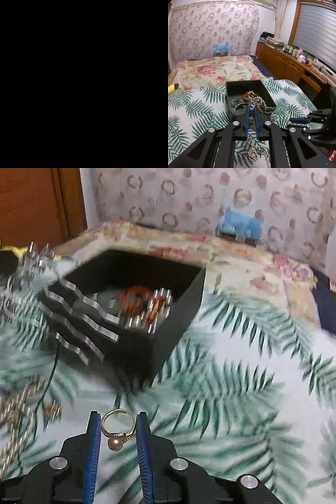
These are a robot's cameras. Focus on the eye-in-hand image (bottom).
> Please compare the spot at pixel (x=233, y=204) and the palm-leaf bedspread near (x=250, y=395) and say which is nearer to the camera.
The palm-leaf bedspread near (x=250, y=395), I think.
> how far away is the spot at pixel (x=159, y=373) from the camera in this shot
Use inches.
Maybe 8.0 in.
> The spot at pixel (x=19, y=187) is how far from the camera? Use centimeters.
Estimated at 80.2 cm.
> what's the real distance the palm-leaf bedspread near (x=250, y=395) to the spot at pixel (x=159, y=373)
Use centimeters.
My estimate is 8.6 cm.
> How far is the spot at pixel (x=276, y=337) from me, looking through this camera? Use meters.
It's roughly 0.252 m from the lens.
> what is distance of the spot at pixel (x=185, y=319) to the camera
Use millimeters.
The depth is 225 mm.
